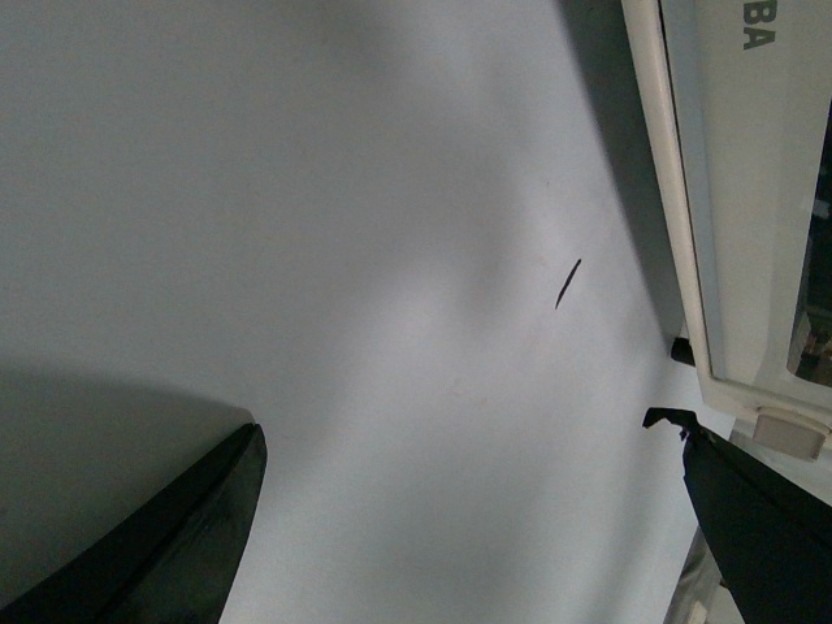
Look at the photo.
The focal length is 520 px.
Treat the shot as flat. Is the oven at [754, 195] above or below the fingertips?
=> Above.
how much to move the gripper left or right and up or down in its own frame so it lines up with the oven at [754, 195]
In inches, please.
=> Right by 3.6 inches; up by 1.0 inches.
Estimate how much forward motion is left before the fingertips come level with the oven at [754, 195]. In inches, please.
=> 2.9 inches.
